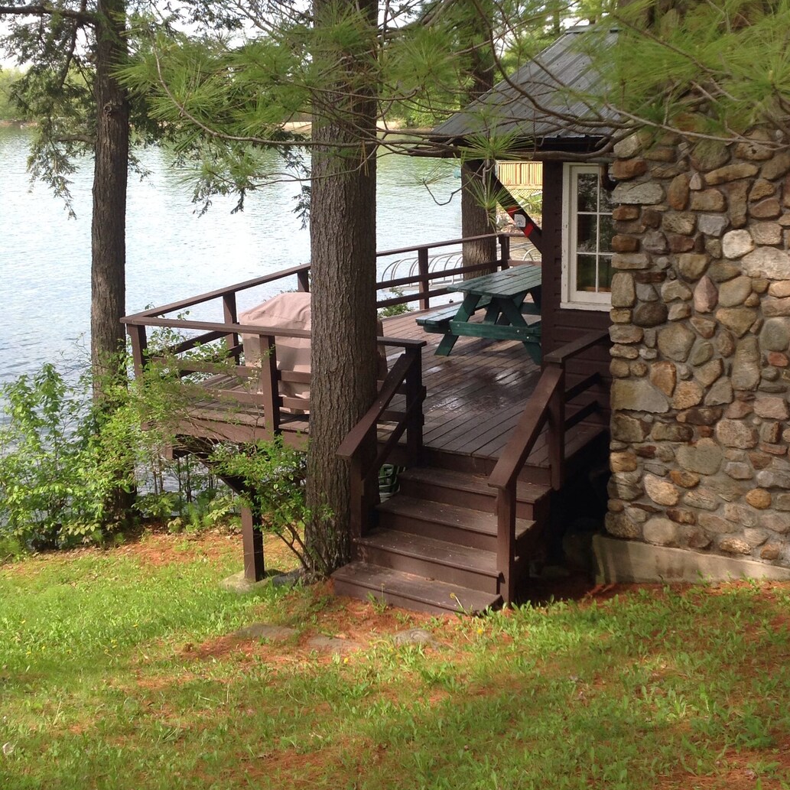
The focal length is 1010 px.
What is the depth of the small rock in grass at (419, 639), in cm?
594.7
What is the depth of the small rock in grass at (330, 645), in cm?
610.2
